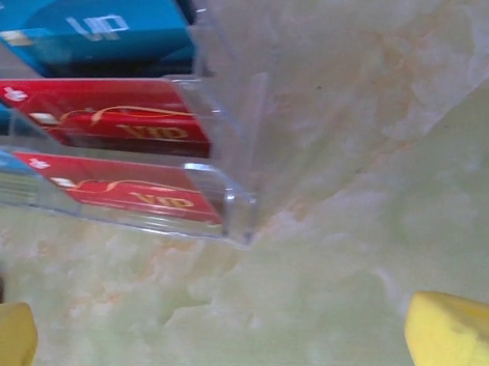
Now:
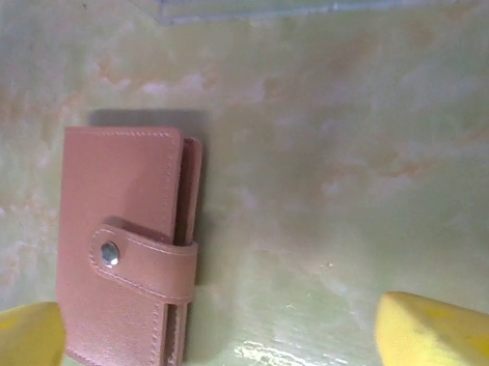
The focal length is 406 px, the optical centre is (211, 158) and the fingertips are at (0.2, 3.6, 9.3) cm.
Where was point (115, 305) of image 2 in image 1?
out of view
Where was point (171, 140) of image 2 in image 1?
out of view
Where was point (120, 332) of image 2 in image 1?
out of view
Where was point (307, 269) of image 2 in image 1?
out of view
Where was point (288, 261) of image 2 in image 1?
[53, 364]
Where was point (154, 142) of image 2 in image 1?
out of view
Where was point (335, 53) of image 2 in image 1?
[74, 227]
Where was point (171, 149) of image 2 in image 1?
out of view
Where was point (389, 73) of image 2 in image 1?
[100, 240]
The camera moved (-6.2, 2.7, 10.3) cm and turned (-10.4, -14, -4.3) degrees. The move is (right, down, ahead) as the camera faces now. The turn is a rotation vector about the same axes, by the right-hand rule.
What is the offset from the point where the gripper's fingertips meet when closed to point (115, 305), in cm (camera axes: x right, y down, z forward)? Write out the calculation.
In image 1: out of view, so can't triangulate
Depth by eye ≈ 16.7 cm
Right of the camera = (x - centre x) × depth / focal length = (115 - 211) × 16.7 / 406 = -3.9 cm
Down from the camera = (y - centre y) × depth / focal length = (305 - 158) × 16.7 / 406 = 6.0 cm
From the fingertips = (right, down, depth) - fingertips = (-3.9, 6.0, 16.7) - (0.2, 3.6, 9.3) = (-4.1, 2.4, 7.4) cm
Between the fingers? no
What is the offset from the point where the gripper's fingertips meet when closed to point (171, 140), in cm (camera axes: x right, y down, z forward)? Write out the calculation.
In image 1: out of view, so can't triangulate
Depth by eye ≈ 15.5 cm
Right of the camera = (x - centre x) × depth / focal length = (171 - 211) × 15.5 / 406 = -1.5 cm
Down from the camera = (y - centre y) × depth / focal length = (140 - 158) × 15.5 / 406 = -0.7 cm
From the fingertips = (right, down, depth) - fingertips = (-1.5, -0.7, 15.5) - (0.2, 3.6, 9.3) = (-1.7, -4.3, 6.2) cm
Between the fingers? no
